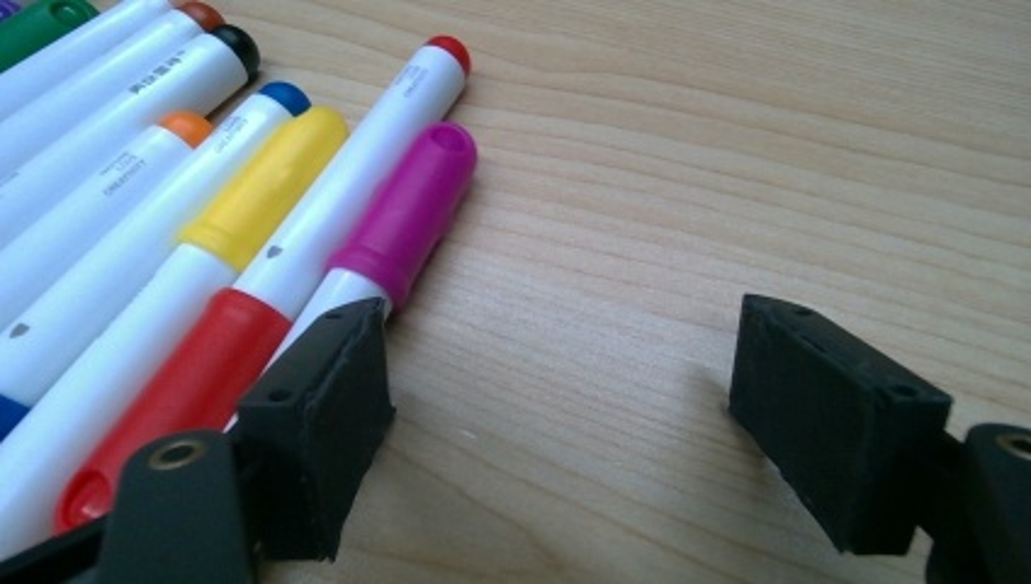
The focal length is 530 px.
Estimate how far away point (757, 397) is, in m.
0.08
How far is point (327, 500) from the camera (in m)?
0.07
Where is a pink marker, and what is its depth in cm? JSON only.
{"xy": [407, 208], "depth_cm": 11.2}
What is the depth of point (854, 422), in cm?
6.2
